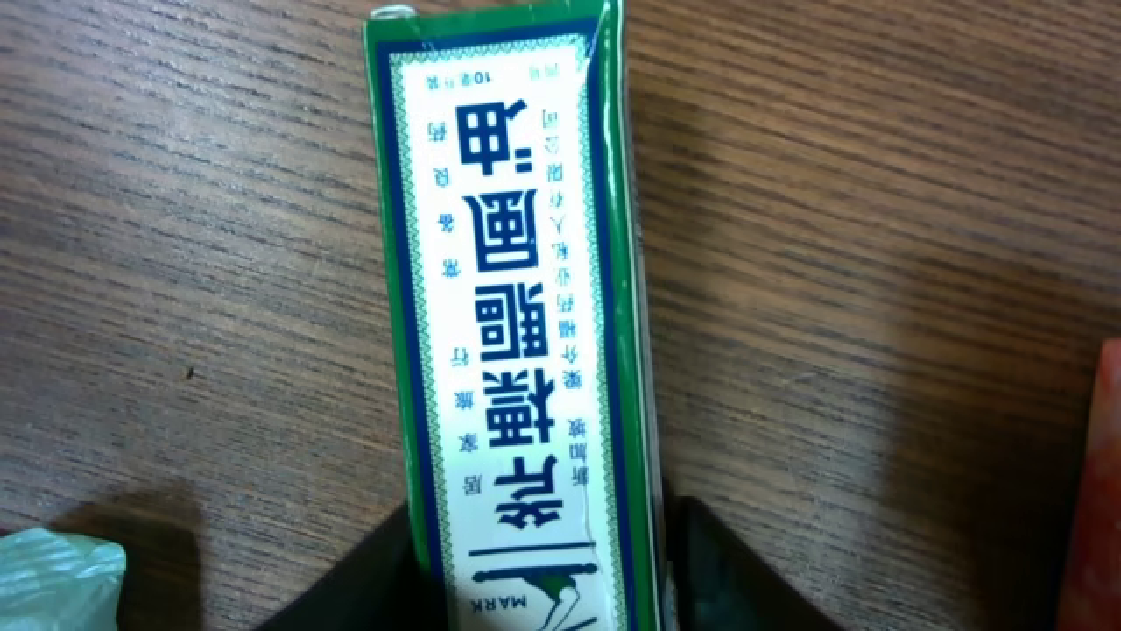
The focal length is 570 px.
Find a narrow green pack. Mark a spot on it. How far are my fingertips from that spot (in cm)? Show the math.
Where the fingertips would meet: at (553, 522), depth ≈ 9.5 cm
Narrow green pack: at (500, 79), depth ≈ 6.8 cm
Forward = object depth - fingertip depth = 6.8 - 9.5 = -2.7 cm
Right of the fingertips ≈ -0.6 cm
Down from the fingertips ≈ -6.3 cm
Total distance = √(forward² + right² + down²) = √((-2.7)² + (-0.6)² + (-6.3)²) = 6.9 cm
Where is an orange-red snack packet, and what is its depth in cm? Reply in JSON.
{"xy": [1092, 584], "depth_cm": 9.1}
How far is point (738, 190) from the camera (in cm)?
9.6
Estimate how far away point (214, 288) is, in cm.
9.7
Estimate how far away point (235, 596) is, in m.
0.099
